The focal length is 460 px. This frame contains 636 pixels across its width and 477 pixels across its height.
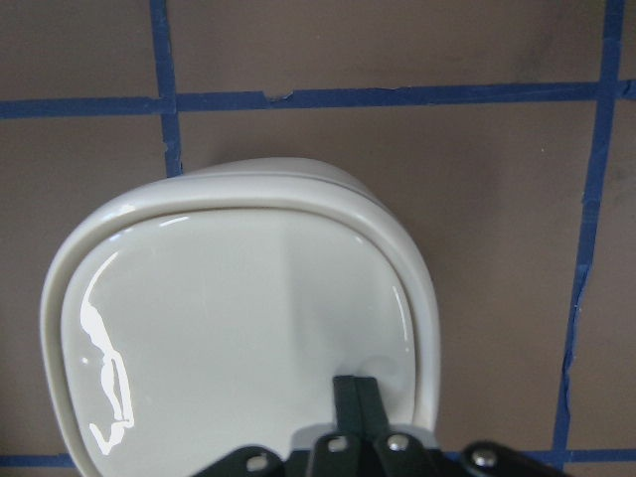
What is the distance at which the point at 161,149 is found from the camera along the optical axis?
263mm

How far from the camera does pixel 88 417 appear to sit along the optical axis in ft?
0.526

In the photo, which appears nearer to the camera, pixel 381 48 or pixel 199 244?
pixel 199 244

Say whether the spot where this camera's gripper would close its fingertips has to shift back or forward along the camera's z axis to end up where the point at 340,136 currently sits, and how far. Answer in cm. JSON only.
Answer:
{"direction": "forward", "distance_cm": 10.1}

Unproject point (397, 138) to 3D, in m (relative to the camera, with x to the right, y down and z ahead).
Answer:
(0.041, -0.055, 0.260)

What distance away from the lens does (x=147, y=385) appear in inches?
6.16

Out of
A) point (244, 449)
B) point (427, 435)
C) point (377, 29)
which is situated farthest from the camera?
point (377, 29)

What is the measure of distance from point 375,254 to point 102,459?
124 millimetres

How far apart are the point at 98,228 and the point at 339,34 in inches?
6.66

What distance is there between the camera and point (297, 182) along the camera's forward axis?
137mm

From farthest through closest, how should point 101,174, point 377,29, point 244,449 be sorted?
point 101,174
point 377,29
point 244,449

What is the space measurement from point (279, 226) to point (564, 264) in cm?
21.3

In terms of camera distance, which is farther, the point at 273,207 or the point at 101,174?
the point at 101,174

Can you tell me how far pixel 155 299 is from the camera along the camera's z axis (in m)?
0.147

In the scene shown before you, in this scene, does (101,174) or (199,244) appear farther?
(101,174)

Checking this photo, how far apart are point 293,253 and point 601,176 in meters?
0.213

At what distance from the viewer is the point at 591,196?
0.267 meters

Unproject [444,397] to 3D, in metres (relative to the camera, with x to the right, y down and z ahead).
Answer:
(0.079, 0.107, 0.302)

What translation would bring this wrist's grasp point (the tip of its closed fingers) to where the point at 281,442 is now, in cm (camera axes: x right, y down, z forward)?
(-2.6, 1.4, 0.4)

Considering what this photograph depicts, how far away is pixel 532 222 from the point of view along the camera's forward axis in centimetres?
27.2

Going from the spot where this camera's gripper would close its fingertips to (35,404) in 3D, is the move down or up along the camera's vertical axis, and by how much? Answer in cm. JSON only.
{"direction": "down", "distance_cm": 5.5}

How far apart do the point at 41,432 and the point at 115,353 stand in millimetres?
226

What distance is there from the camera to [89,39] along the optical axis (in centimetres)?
24.8

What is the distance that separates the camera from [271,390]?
6.17 inches

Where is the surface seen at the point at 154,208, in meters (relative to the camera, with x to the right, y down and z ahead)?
(-0.051, -0.008, 0.137)

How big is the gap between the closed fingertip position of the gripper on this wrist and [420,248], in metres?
0.137
